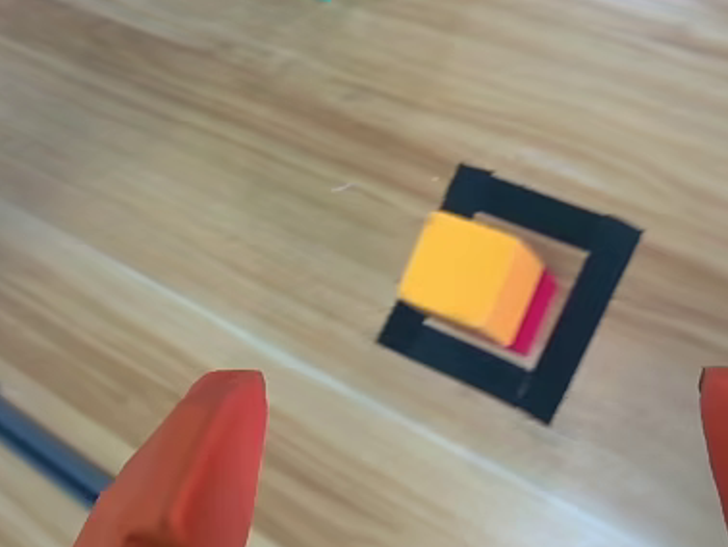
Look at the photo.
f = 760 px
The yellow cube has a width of 0.053 meters.
